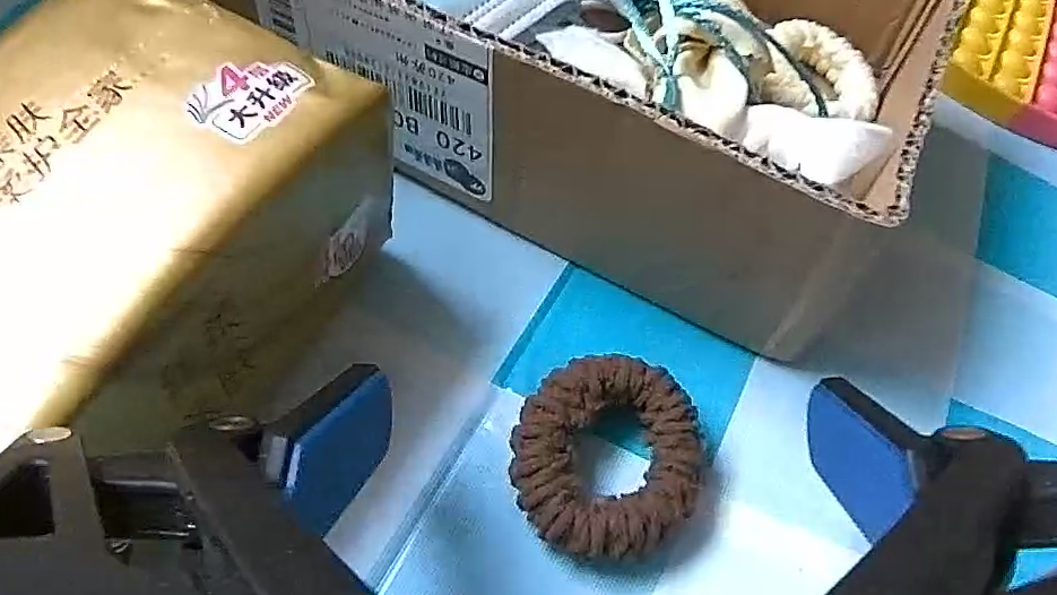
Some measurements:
**Before the grasp: does the brown scrunchie fit within a 2.9cm grip aperture?**
no

**Is it the cardboard box located at 757,253 or the gold tissue pack that's closer to the camera? Tell me briefly.**
The gold tissue pack is closer to the camera.

**How far from the camera would you say the brown scrunchie is in cm? Tell me briefly.**
Roughly 16.2cm.

